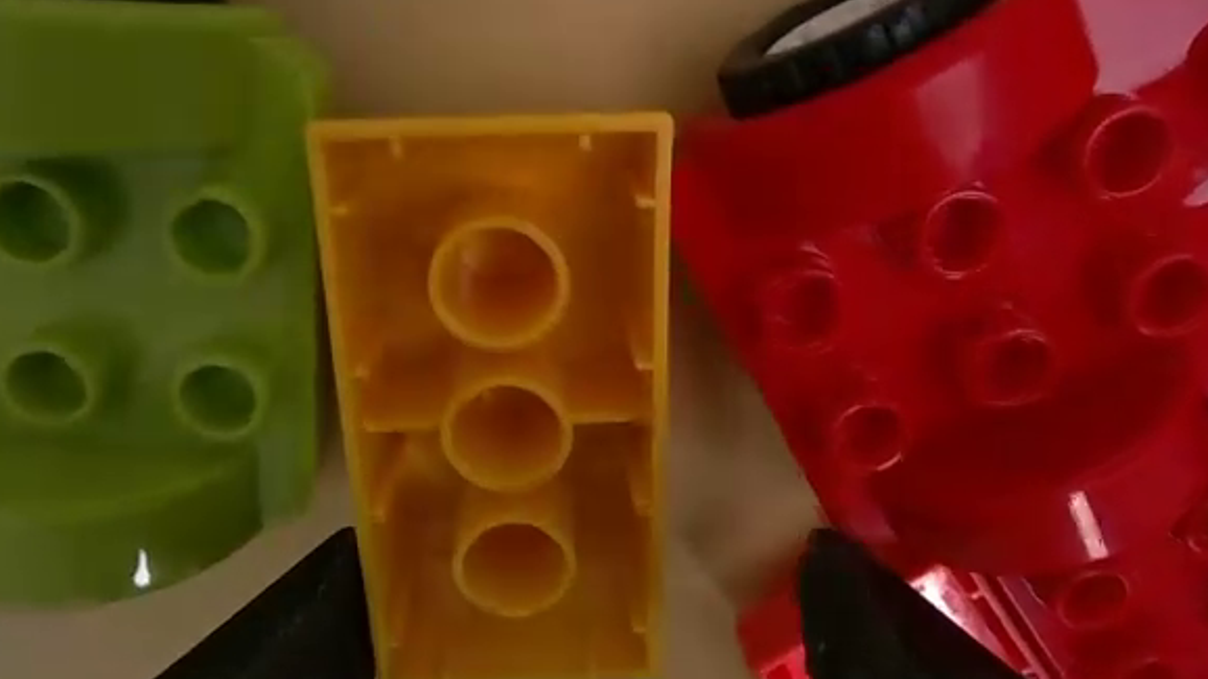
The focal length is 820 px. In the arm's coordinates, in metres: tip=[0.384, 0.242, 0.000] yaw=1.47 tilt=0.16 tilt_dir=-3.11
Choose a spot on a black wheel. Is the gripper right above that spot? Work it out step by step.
Black wheel: at (860, 32)
Where the gripper would land: (588, 575)
Offset right in the picture ~ 0.025 m
Offset up in the picture ~ 0.060 m
Picture right, in the arm's axes = (cos(yaw), sin(yaw)) = (cos(1.47), sin(1.47)) = (0.101, 0.995)
Picture up, in the arm's axes = (-sin(yaw), cos(yaw)) = (-0.995, 0.101)
Move = offset right * picture right + offset up * picture up = 0.025 * (0.101, 0.995) + 0.060 * (-0.995, 0.101) = (-0.057, 0.031) m
Target = tip + move = (0.384, 0.242) + (-0.057, 0.031) = (0.327, 0.273) m
Length of the move = sqrt((-0.057)**2 + 0.031**2) = 0.065 m
Lined up (within 0.02 m)? 0.065 >= 0.02, so no
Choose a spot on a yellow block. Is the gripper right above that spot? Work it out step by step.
Yellow block: at (508, 502)
Where the gripper would land: (588, 575)
Offset right in the picture ~ -0.008 m
Offset up in the picture ~ 0.011 m
Picture right, in the arm's axes = (cos(yaw), sin(yaw)) = (cos(1.47), sin(1.47)) = (0.101, 0.995)
Picture up, in the arm's axes = (-sin(yaw), cos(yaw)) = (-0.995, 0.101)
Move = offset right * picture right + offset up * picture up = -0.008 * (0.101, 0.995) + 0.011 * (-0.995, 0.101) = (-0.012, -0.007) m
Target = tip + move = (0.384, 0.242) + (-0.012, -0.007) = (0.372, 0.235) m
Length of the move = sqrt((-0.012)**2 + (-0.007)**2) = 0.014 m
Lined up (within 0.02 m)? 0.014 < 0.02, so yes
